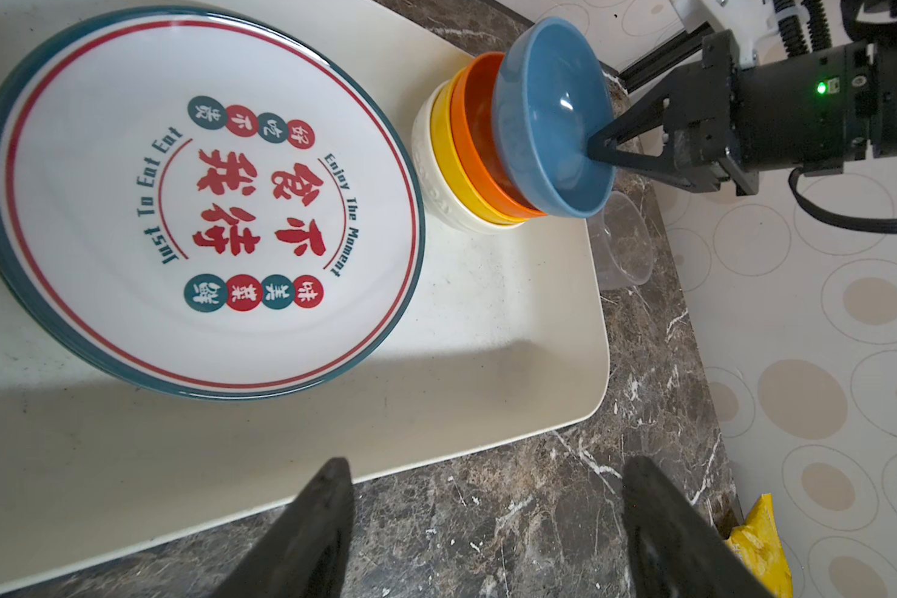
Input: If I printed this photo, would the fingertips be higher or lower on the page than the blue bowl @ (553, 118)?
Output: Lower
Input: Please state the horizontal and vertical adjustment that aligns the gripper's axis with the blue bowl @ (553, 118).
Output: 5.2 cm to the right, then 3.3 cm up
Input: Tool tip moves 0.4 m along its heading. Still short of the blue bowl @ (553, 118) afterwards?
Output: No
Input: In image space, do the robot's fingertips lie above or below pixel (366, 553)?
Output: Above
